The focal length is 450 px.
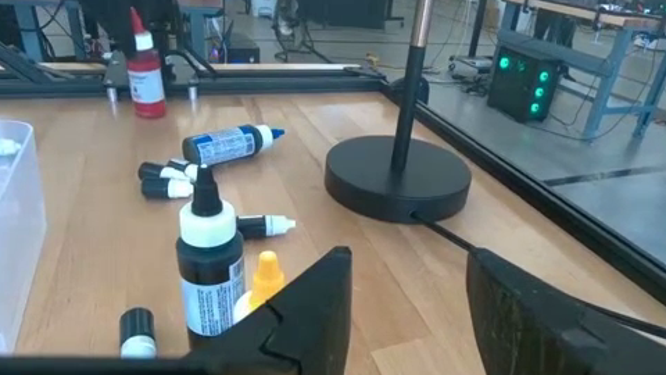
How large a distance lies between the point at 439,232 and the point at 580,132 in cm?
363.2

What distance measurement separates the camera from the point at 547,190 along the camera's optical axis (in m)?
0.46

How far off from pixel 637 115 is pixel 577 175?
5.126 feet

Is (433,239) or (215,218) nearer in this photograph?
(215,218)

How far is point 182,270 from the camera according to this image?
0.780 feet

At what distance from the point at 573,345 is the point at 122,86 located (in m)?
0.70

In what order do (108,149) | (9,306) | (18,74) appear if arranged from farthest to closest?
(18,74) → (108,149) → (9,306)

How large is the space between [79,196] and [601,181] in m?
2.96

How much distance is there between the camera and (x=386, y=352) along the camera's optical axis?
28.0cm

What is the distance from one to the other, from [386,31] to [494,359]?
4.55 m

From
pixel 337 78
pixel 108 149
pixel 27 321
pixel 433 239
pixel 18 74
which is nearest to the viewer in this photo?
pixel 27 321

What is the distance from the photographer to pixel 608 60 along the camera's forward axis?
3015 millimetres

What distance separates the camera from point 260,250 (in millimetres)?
364

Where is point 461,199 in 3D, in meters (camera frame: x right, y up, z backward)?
(0.127, -0.012, -0.435)

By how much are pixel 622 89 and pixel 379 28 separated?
7.494ft

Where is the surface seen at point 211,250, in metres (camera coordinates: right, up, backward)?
(-0.061, -0.032, -0.231)

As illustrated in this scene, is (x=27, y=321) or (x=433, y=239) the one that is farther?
(x=433, y=239)

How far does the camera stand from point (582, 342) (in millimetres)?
59

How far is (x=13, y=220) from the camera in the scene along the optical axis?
0.894 ft

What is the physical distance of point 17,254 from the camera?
280mm

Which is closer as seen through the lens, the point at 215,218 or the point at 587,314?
the point at 587,314

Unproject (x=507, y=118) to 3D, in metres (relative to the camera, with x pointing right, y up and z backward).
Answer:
(1.426, 0.560, -3.598)

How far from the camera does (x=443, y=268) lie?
14.17 inches
